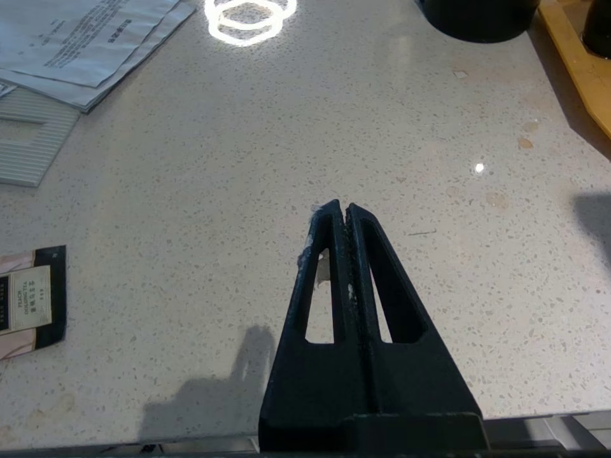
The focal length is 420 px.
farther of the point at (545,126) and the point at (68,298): the point at (545,126)
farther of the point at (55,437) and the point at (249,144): the point at (249,144)
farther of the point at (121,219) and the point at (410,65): the point at (410,65)
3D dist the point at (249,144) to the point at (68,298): 215 mm
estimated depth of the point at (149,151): 413 mm
